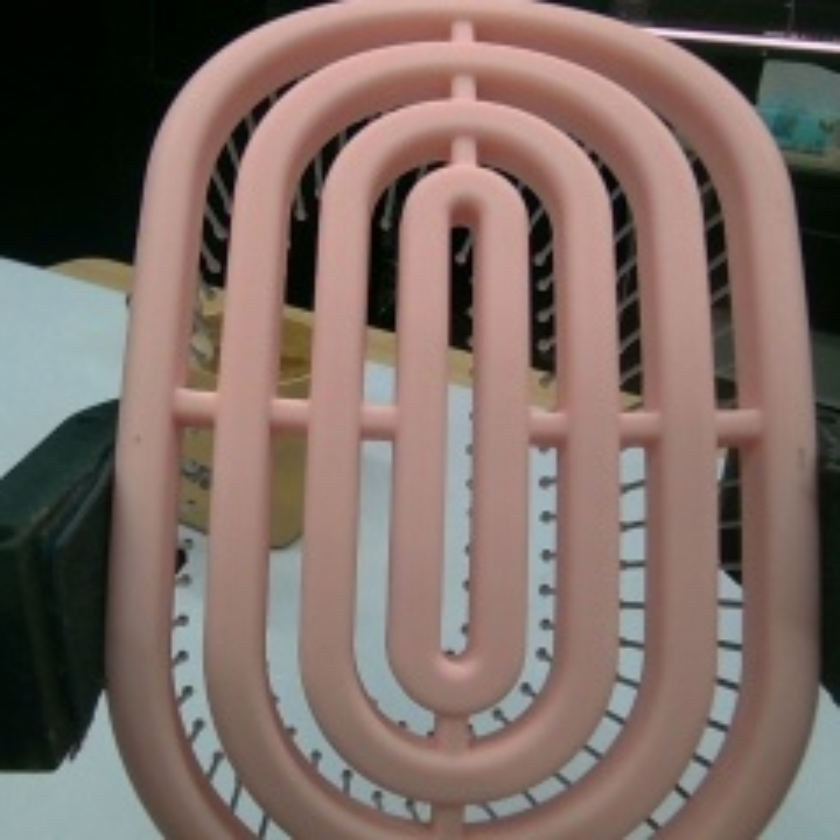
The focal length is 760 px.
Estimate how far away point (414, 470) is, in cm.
7.3
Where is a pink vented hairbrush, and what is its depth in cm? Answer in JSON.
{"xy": [495, 670], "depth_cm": 7.0}
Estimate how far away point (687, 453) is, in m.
0.070
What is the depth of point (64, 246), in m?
1.451
